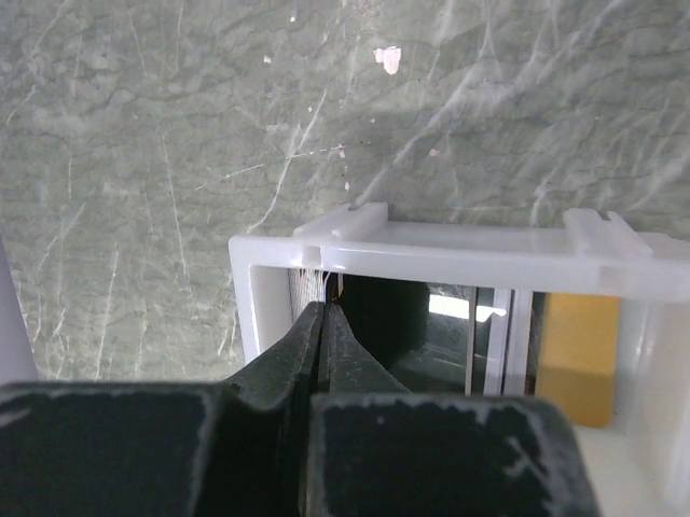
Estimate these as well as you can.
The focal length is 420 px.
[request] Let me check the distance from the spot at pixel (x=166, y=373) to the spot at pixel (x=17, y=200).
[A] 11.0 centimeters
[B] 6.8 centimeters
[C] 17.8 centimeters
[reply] C
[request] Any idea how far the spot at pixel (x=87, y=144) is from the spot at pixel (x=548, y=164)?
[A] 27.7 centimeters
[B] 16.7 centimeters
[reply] A
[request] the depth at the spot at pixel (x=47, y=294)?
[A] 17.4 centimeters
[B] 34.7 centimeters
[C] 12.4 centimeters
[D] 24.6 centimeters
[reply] B
